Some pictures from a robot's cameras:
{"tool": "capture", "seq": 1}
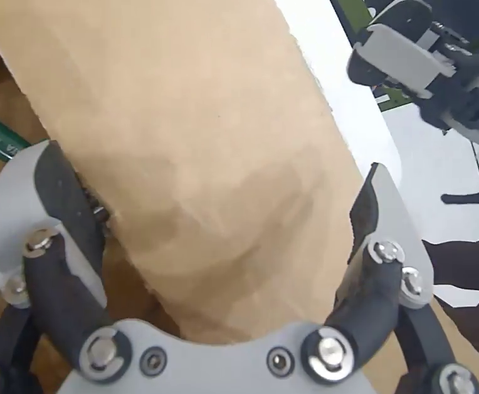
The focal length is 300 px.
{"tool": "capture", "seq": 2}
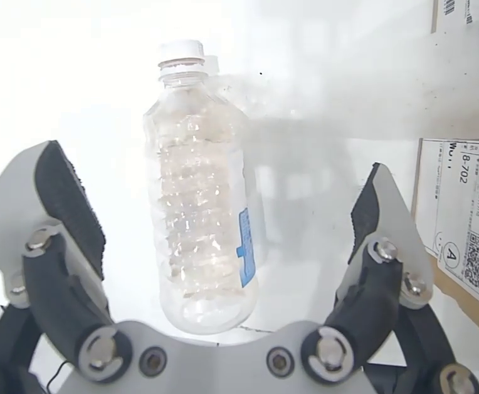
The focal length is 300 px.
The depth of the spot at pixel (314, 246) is 0.244 m.
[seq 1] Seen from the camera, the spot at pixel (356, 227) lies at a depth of 0.112 m.
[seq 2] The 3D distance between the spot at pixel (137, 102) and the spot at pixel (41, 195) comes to 0.153 m.
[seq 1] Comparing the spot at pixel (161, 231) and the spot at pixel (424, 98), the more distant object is the spot at pixel (424, 98).
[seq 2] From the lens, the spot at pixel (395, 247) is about 0.094 m away.
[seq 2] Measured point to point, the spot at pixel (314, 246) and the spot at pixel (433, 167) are 0.100 m apart.
